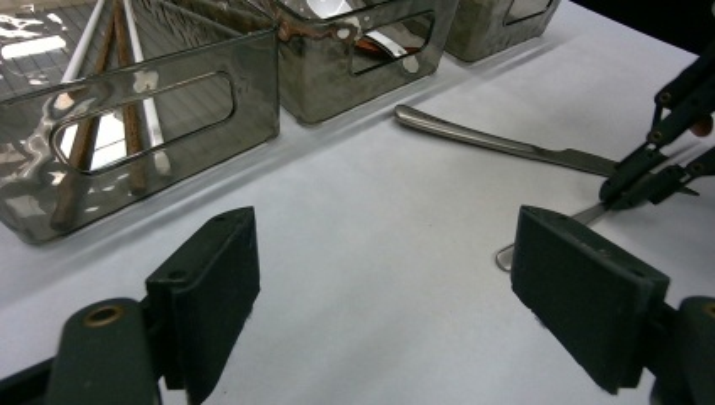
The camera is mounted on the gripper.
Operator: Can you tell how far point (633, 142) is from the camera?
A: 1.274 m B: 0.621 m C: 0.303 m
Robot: C
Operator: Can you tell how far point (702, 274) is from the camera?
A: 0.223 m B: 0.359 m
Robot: A
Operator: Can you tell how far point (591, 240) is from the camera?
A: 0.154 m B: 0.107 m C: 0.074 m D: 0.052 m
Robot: C
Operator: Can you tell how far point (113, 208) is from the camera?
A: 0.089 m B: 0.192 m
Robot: B
